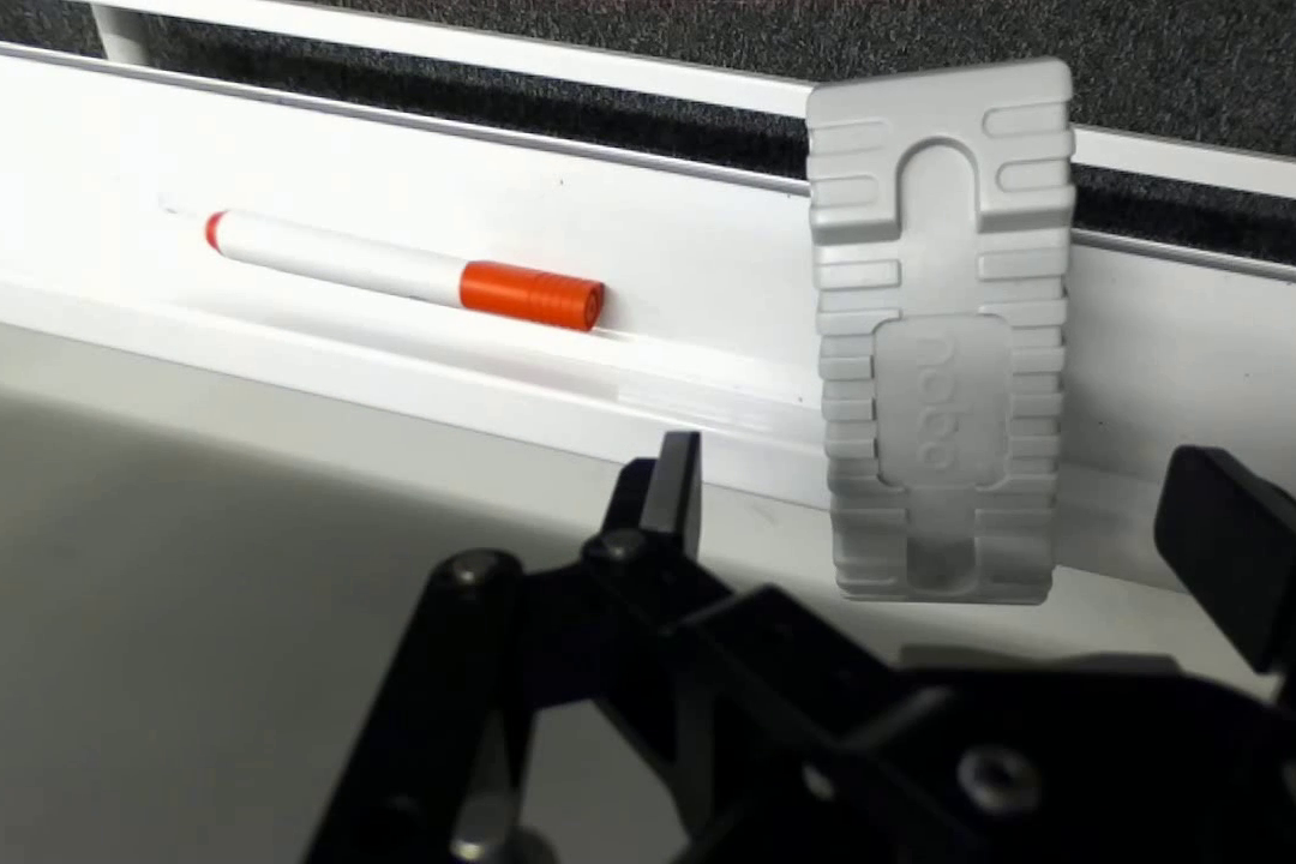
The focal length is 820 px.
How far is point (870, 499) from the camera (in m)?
0.199
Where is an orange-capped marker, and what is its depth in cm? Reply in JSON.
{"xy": [331, 256], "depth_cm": 27.1}
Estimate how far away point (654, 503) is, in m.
0.139
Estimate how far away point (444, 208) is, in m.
0.265
